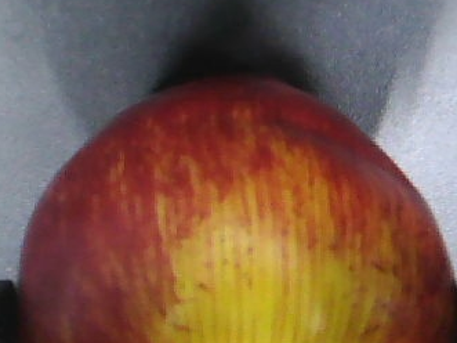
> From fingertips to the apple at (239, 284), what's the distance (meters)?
approx 0.031 m
